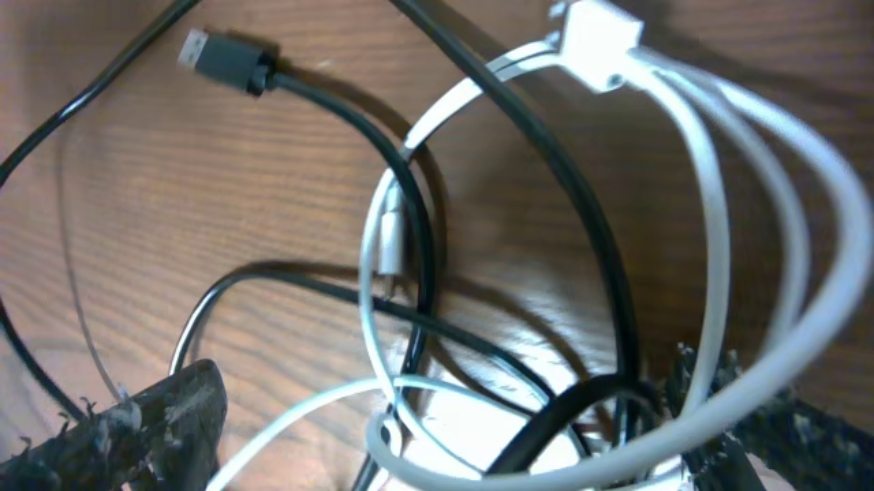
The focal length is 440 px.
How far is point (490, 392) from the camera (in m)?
0.122
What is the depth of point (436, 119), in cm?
11.8
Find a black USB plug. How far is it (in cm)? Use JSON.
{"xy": [235, 62], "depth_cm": 14.1}
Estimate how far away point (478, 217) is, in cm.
12.0
